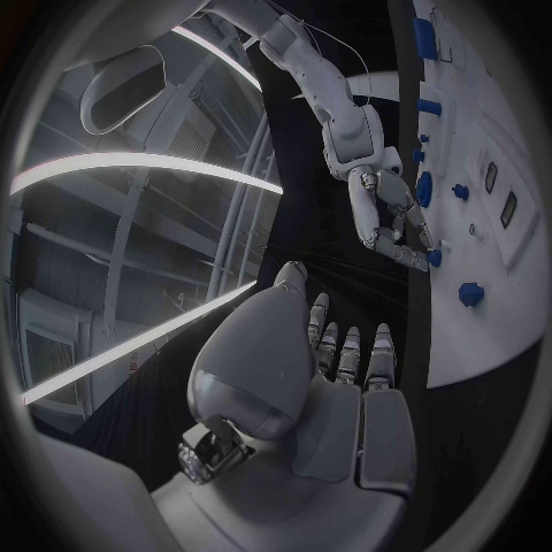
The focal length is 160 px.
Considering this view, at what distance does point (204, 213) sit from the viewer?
7.046ft

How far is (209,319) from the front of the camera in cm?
117.6

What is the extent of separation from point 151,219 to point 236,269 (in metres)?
1.368

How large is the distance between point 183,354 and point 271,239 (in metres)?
1.155

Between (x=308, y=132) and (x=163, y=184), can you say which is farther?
(x=163, y=184)

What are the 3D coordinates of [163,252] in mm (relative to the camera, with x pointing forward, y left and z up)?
(1818, 1568, 269)

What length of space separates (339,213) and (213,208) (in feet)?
6.152

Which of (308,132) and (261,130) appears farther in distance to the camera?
(261,130)

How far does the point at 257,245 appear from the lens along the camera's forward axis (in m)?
2.824

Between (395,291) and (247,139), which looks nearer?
(395,291)

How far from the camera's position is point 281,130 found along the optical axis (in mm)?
1273

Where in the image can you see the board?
[506, 151]

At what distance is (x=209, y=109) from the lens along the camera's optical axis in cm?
188.4

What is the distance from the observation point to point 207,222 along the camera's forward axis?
2.206m

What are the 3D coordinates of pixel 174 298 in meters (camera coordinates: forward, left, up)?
(2.004, 1.522, -0.251)

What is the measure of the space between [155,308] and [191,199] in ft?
4.557

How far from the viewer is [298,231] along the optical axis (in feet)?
4.796

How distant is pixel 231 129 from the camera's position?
92.75 inches
